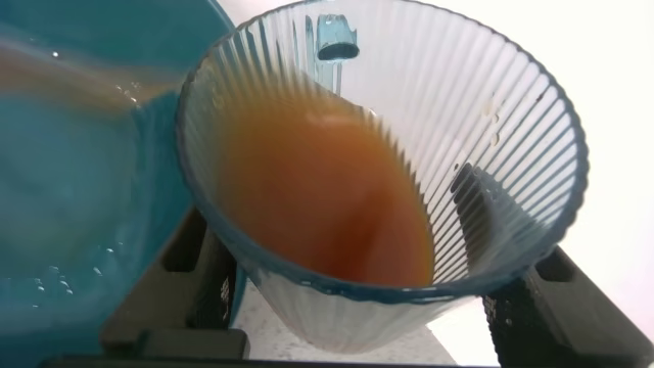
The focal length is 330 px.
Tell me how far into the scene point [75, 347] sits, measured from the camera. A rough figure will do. 16 centimetres
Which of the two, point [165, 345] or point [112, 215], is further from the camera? Point [112, 215]
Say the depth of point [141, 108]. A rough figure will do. 21 centimetres
